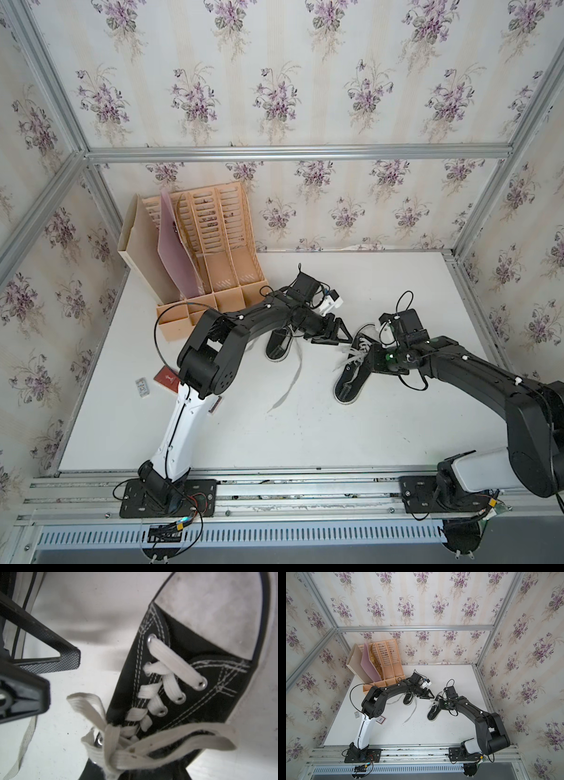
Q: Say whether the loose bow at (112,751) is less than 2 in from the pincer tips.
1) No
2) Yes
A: 2
